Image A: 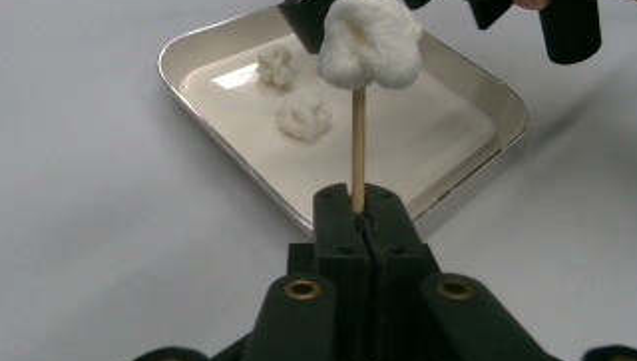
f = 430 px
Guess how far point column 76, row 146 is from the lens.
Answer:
7.4 in.
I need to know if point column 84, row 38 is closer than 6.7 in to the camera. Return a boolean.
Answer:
False
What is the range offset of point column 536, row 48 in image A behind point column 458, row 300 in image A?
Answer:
9.7 in.
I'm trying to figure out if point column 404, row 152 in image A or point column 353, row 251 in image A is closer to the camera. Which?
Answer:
Point column 353, row 251 in image A.
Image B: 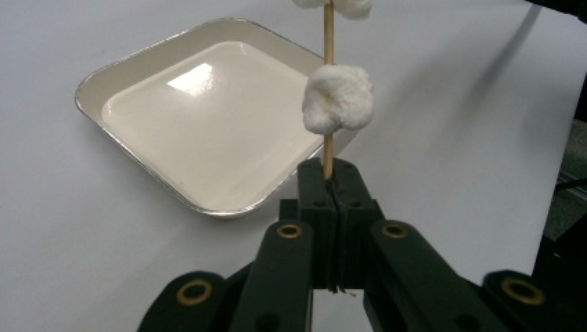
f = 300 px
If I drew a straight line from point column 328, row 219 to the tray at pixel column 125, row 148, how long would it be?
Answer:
5.2 in.
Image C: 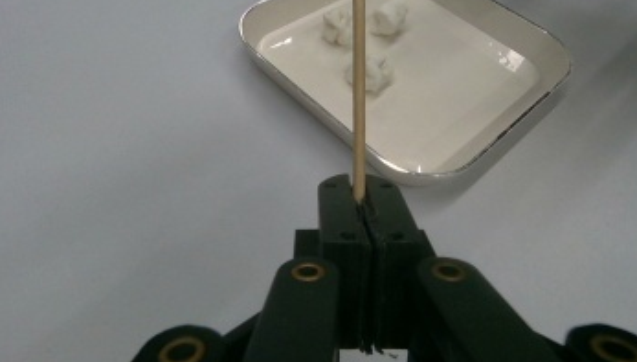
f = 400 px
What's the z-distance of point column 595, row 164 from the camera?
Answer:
8.2 in.
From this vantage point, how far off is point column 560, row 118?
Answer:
8.9 in.
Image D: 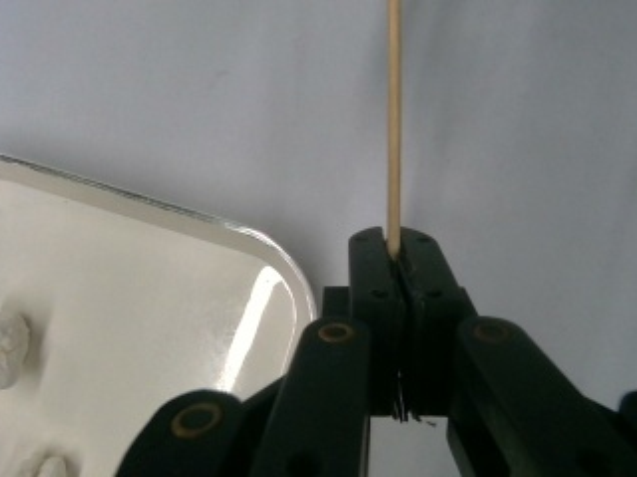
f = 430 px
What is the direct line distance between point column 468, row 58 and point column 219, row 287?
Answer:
4.5 in.
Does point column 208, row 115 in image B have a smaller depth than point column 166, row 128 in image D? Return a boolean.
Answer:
False
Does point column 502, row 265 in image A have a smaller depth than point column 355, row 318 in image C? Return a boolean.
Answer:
False
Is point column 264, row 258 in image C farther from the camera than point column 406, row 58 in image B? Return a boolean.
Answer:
False
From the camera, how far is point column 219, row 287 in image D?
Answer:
5.8 in.
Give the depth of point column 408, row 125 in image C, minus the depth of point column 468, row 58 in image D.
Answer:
2.6 in.
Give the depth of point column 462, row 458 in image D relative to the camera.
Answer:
2.7 in.
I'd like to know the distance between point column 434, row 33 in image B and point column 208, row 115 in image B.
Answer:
10.0 in.
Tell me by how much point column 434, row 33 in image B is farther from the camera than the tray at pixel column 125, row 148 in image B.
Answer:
5.9 in.
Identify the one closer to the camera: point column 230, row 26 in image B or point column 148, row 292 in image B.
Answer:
Point column 148, row 292 in image B.
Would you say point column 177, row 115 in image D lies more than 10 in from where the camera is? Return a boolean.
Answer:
False
